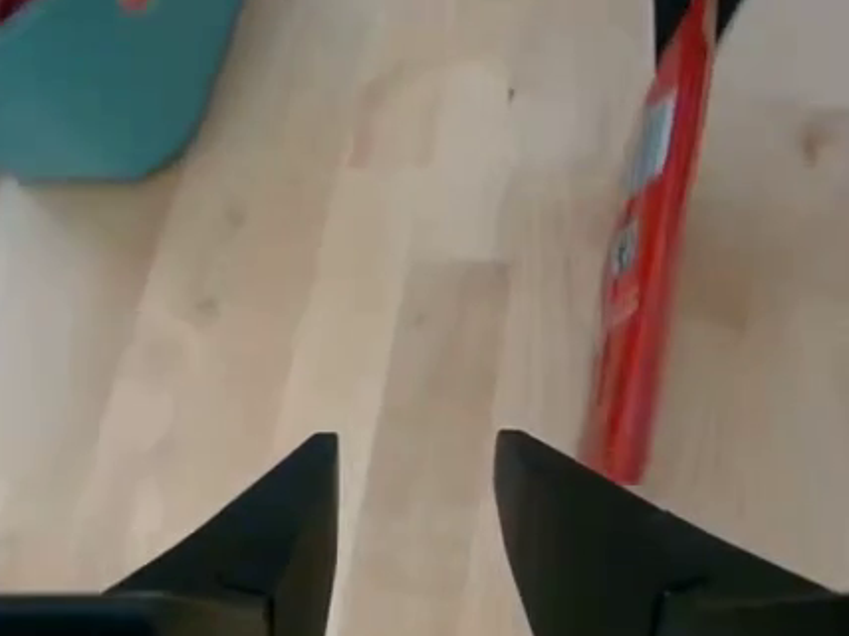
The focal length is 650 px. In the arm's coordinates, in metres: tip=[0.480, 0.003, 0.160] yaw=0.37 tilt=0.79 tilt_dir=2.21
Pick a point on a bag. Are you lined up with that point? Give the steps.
Bag: pixel (651, 252)
Spot straight below the gripper: (494, 563)
Gap right in the image: about 0.057 m
Gap up in the image: about 0.069 m
Image right, in the arm's axes = (cos(yaw), sin(yaw)) = (cos(0.37), sin(0.37)) = (0.932, 0.362)
Image up, in the arm's axes = (-sin(yaw), cos(yaw)) = (-0.362, 0.932)
Move = gap right * image right + gap up * image up = 0.057 * (0.932, 0.362) + 0.069 * (-0.362, 0.932) = (0.028, 0.085) m
Goal = tip + move = (0.480, 0.003) + (0.028, 0.085) = (0.508, 0.088) m
Length of the move = sqrt(0.028^2 + 0.085^2) = 0.089 m
Lined up (within 0.02 m)? 0.089 >= 0.02, so no
